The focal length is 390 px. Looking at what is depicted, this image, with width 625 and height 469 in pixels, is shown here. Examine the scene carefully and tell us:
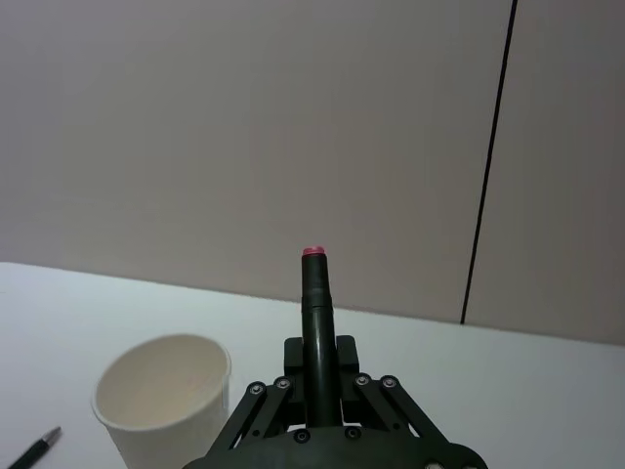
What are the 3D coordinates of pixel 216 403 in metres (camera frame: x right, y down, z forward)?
(-0.064, 0.113, 0.257)

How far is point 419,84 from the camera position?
39.7 cm

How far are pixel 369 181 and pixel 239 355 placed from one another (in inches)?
10.41

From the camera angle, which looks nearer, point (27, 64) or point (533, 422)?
point (533, 422)

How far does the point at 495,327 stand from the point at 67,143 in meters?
0.655

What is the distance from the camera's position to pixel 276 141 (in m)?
0.473

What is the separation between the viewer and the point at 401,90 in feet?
1.327

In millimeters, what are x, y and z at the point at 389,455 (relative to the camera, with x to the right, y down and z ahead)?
(20, 56, 96)

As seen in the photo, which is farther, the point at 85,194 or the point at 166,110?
the point at 85,194

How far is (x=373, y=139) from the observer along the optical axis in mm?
437

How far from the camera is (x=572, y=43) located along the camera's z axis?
0.343m

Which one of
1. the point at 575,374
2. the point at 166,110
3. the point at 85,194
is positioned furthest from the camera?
the point at 85,194

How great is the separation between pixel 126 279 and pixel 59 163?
206 mm

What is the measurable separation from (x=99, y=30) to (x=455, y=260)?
52.4cm

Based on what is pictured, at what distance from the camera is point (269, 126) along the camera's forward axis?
468 millimetres

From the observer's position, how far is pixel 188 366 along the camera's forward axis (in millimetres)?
303

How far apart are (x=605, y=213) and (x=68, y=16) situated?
2.167 feet

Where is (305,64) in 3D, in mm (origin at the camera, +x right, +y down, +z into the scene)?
(-7, -188, 423)

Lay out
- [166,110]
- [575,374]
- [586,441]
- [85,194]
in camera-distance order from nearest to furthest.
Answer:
1. [586,441]
2. [575,374]
3. [166,110]
4. [85,194]

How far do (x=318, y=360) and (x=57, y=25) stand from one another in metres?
0.563

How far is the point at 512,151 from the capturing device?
398mm

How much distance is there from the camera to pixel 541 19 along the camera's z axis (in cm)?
34.2

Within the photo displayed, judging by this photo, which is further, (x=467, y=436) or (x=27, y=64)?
(x=27, y=64)
